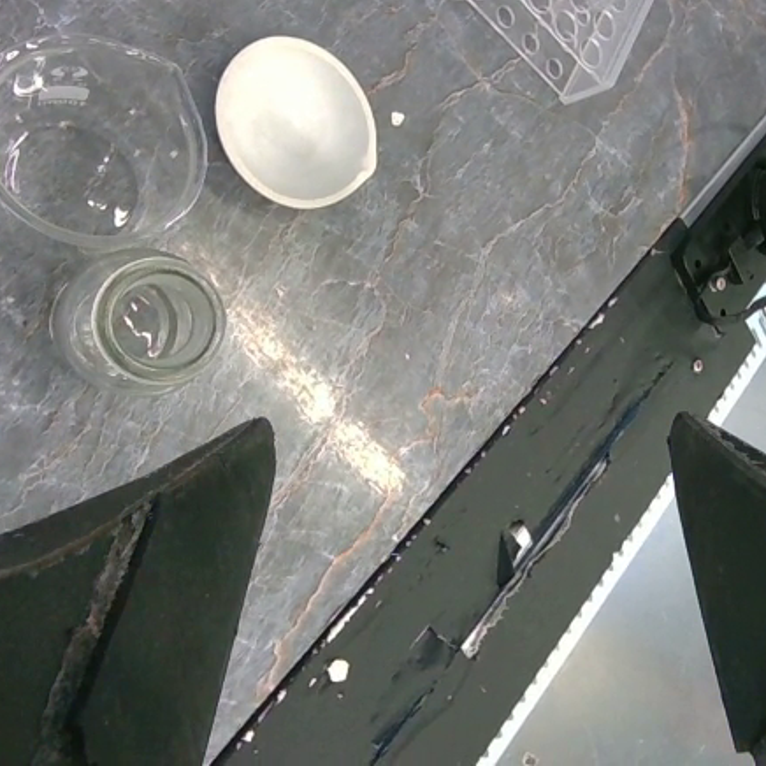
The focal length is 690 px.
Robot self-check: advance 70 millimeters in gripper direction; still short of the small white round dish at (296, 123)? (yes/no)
Yes.

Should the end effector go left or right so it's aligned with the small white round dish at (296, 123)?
Left.

